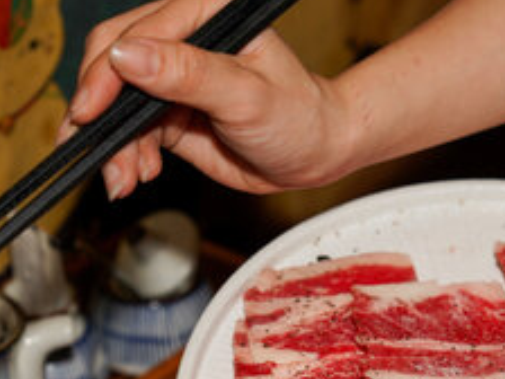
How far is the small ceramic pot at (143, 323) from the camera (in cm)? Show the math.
Edge pixels: (91, 305), (207, 304)
Physical span ≈ 6.7 cm
Span in the image = √((207 − 91)² + (305 − 304)²) = 116 px
Focal length ≈ 1310 px
Depth = focal length × physical span / span in the image = 1310 × 6.7 / 116 = 75.7 cm
